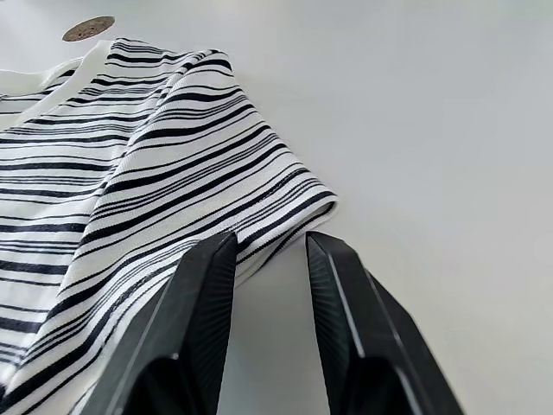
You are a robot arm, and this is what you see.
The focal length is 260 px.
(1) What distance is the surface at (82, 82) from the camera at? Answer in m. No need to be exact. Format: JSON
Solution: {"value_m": 0.17}
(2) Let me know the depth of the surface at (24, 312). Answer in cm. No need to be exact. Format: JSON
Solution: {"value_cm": 9}
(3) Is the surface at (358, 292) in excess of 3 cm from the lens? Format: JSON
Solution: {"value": true}
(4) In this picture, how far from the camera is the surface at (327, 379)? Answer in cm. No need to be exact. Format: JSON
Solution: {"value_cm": 6}
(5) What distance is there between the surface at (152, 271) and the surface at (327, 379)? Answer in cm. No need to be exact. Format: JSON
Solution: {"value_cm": 7}
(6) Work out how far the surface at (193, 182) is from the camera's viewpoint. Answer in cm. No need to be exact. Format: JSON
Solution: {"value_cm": 12}
